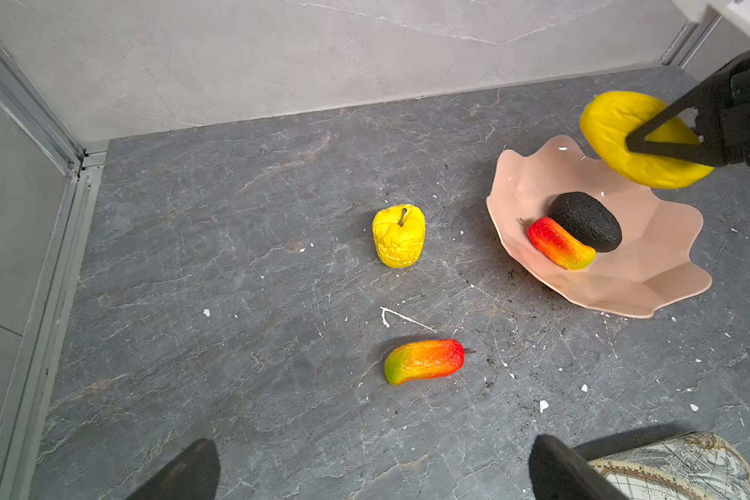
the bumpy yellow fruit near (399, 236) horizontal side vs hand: Right
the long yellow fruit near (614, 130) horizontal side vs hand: Right
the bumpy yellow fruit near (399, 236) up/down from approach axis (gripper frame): Down 35 millimetres
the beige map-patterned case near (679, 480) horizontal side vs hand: Right
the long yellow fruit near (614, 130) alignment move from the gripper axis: Right 242 millimetres / up 67 millimetres
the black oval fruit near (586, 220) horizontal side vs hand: Right
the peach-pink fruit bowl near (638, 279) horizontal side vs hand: Right
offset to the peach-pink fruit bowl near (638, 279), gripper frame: Right 329 millimetres / down 92 millimetres / forward 289 millimetres
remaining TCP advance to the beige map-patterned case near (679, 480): 114 millimetres
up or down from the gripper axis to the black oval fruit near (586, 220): Down
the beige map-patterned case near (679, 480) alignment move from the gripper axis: Right 270 millimetres / down 188 millimetres
